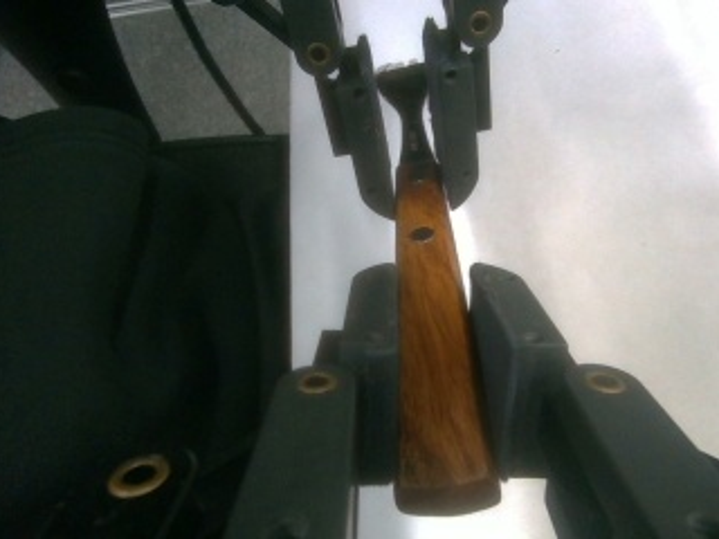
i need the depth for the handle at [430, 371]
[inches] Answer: 3.2 inches
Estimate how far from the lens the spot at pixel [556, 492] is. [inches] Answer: 2.7 inches
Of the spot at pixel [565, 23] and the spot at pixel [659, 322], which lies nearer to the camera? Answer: the spot at pixel [659, 322]
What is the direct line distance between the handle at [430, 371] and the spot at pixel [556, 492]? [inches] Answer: 1.0 inches
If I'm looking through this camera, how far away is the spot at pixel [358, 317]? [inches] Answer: 3.2 inches
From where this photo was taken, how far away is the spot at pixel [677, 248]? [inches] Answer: 7.3 inches
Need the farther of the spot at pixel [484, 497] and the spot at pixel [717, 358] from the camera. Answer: the spot at pixel [717, 358]
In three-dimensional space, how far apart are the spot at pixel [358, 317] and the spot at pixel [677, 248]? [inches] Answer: 6.5 inches
